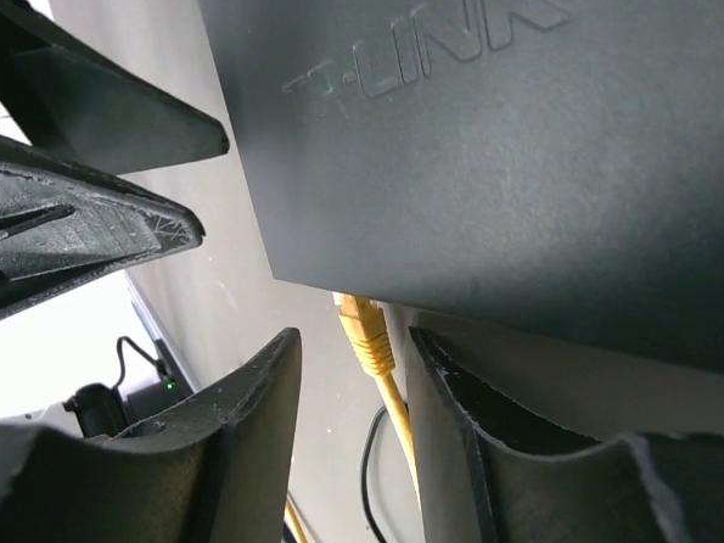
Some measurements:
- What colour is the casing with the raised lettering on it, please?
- Black or dark grey
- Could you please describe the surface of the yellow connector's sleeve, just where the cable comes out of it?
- Ridged, with raised bands
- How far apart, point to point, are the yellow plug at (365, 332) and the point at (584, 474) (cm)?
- 10.9 cm
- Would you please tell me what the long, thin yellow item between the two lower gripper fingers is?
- A network cable
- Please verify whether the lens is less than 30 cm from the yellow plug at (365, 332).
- yes
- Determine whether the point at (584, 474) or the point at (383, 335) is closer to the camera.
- the point at (584, 474)
